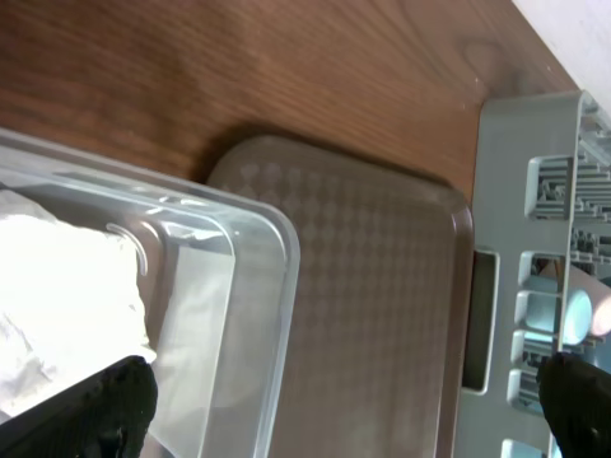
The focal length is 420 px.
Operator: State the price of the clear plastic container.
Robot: Can't tell from the photo.
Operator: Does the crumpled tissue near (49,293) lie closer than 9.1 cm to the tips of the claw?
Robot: no
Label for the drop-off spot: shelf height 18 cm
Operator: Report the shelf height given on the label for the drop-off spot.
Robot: The label gives a shelf height of 18 cm.
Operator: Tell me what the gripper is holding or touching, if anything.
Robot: The gripper does not appear to be holding anything; its two dark fingers are wide apart.
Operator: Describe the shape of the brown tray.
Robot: The brown tray is rectangular with rounded corners.
